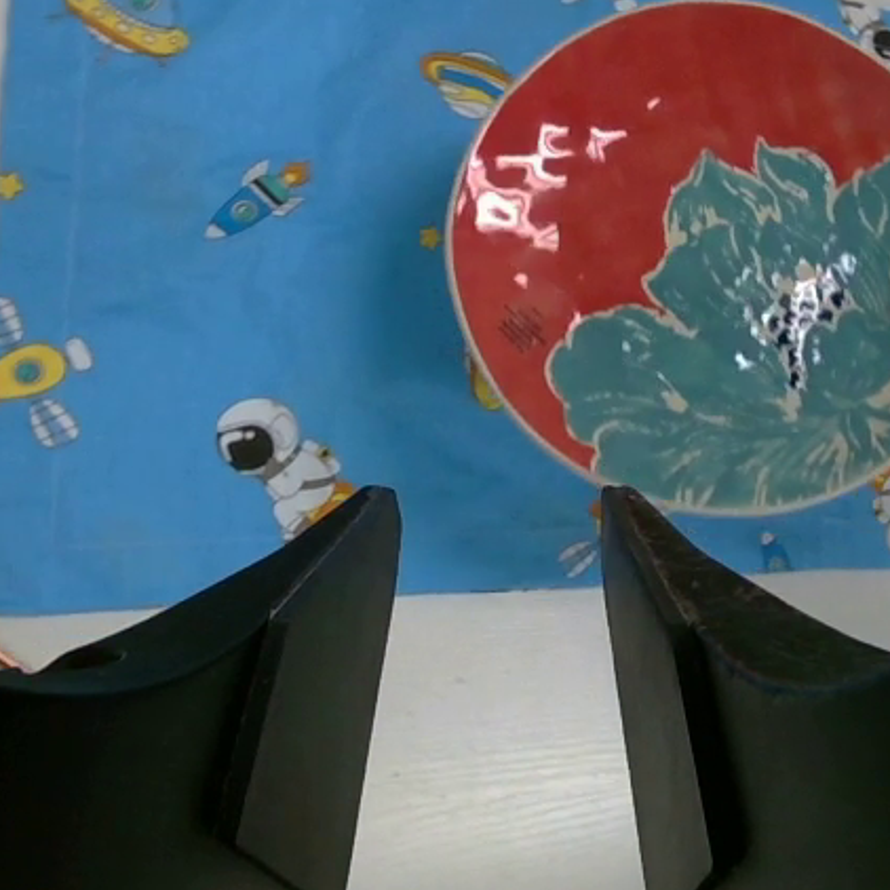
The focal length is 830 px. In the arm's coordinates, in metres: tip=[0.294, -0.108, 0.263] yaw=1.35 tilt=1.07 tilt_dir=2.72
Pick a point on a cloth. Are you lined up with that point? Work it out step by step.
Cloth: pixel (256, 81)
Spot straight below the gripper: (333, 519)
Offset right in the picture: about -0.043 m
Offset up in the picture: about 0.207 m
Picture right, in the arm's axes = (cos(yaw), sin(yaw)) = (cos(1.35), sin(1.35)) = (0.219, 0.976)
Picture up, in the arm's axes = (-sin(yaw), cos(yaw)) = (-0.976, 0.219)
Move = offset right * picture right + offset up * picture up = -0.043 * (0.219, 0.976) + 0.207 * (-0.976, 0.219) = (-0.211, 0.003) m
New position = tip + move = (0.294, -0.108) + (-0.211, 0.003) = (0.083, -0.105) m
Length of the move = sqrt((-0.211)^2 + 0.003^2) = 0.211 m
Lined up (within 0.02 m)? 0.211 >= 0.02, so no
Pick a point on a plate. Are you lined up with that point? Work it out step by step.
Plate: pixel (711, 199)
Spot straight below the gripper: (333, 519)
Offset right in the picture: about 0.134 m
Offset up in the picture: about 0.128 m
Picture right, in the arm's axes = (cos(yaw), sin(yaw)) = (cos(1.35), sin(1.35)) = (0.219, 0.976)
Picture up, in the arm's axes = (-sin(yaw), cos(yaw)) = (-0.976, 0.219)
Move = offset right * picture right + offset up * picture up = 0.134 * (0.219, 0.976) + 0.128 * (-0.976, 0.219) = (-0.096, 0.159) m
New position = tip + move = (0.294, -0.108) + (-0.096, 0.159) = (0.198, 0.051) m
Length of the move = sqrt((-0.096)^2 + 0.159^2) = 0.186 m
Lined up (within 0.02 m)? 0.186 >= 0.02, so no
